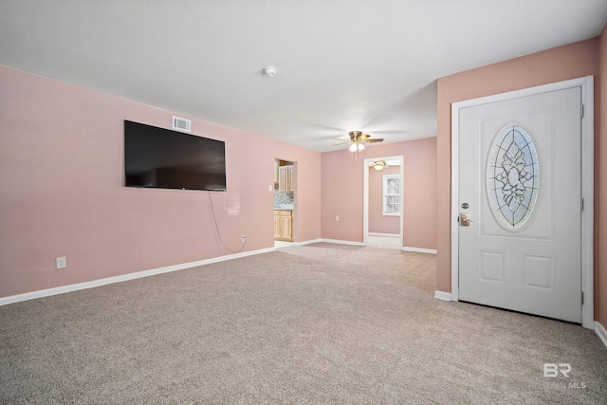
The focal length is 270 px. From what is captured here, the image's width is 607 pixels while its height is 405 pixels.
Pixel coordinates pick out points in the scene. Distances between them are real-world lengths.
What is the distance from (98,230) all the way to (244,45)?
117 inches

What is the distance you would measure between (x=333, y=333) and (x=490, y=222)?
2.00 m

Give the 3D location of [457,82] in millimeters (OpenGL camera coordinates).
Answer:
(1729, 1340, -3051)

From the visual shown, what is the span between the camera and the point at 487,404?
1.44 m

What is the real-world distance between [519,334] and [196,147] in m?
4.77

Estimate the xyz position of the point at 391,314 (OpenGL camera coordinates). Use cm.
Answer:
(85, -108, -264)

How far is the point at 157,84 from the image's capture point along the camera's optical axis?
11.0ft

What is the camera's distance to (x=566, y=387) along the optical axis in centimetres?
159

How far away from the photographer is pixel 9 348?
1.98 m

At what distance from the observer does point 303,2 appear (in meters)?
1.98

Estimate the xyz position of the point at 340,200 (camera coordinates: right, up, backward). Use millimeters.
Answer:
(1025, 52, -7441)

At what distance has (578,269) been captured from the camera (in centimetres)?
241

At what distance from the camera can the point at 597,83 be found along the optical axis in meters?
2.35

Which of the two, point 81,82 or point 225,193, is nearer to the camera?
point 81,82

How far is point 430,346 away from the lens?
2033 millimetres

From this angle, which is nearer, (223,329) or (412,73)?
(223,329)

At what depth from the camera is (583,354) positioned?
194 centimetres

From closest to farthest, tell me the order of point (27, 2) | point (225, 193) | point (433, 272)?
point (27, 2)
point (433, 272)
point (225, 193)

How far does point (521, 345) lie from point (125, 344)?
2977 mm

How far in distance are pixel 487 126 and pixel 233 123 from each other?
394cm

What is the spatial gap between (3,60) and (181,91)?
1.65 m

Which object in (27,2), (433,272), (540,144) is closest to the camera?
(27,2)

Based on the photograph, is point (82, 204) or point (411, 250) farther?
point (411, 250)
